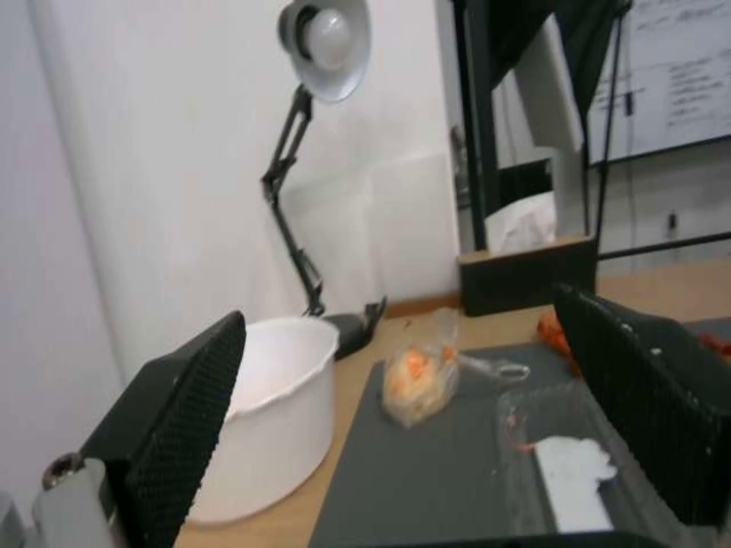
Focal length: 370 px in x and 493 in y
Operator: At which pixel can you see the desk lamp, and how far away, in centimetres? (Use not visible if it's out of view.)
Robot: (324, 46), 48 cm
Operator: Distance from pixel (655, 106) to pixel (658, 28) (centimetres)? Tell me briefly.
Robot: Roughly 33 cm in a straight line.
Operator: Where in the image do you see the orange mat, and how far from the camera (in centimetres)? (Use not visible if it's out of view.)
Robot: not visible
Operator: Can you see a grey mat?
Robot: Yes.
